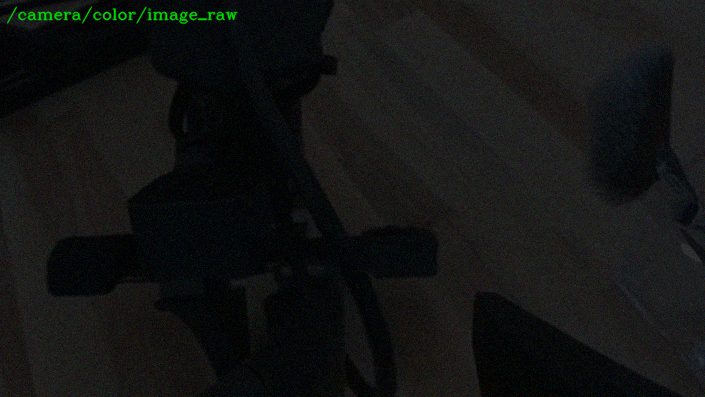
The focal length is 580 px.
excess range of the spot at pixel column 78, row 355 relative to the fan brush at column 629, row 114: 12.0cm
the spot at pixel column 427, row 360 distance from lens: 29.4cm
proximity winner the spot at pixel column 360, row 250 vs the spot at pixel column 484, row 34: The spot at pixel column 360, row 250
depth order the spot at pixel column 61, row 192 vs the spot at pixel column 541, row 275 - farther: The spot at pixel column 61, row 192
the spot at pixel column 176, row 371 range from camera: 31.1cm
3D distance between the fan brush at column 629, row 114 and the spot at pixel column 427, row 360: 15.6cm
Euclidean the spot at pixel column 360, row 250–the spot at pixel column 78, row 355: 18.3cm
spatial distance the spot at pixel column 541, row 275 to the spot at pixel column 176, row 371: 20.5cm
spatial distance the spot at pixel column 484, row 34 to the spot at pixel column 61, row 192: 32.9cm
